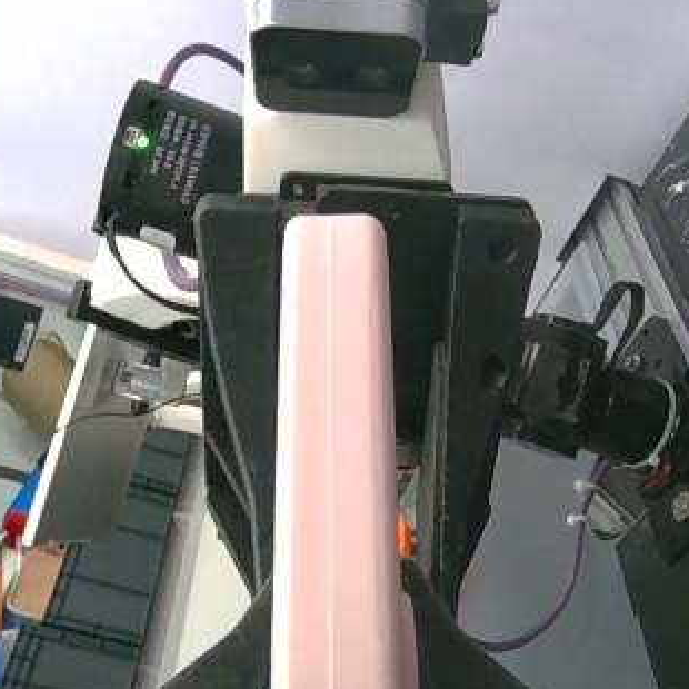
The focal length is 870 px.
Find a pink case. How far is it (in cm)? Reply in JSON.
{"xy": [343, 616], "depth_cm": 7.9}
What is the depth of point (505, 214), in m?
0.23
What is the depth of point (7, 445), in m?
3.19
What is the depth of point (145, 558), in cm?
267.1
